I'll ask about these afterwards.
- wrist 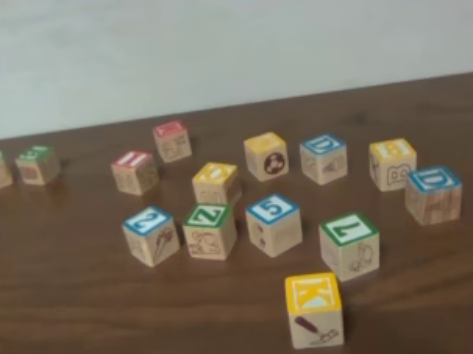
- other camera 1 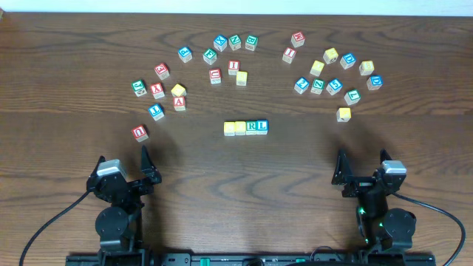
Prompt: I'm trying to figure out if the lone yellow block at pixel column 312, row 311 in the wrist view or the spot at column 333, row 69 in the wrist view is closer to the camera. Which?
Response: The lone yellow block at pixel column 312, row 311 in the wrist view.

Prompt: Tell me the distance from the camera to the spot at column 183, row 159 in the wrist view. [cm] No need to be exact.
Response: 53 cm.

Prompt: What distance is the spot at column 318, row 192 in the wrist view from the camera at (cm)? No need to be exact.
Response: 44 cm.

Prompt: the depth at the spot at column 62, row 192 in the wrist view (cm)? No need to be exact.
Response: 51 cm.

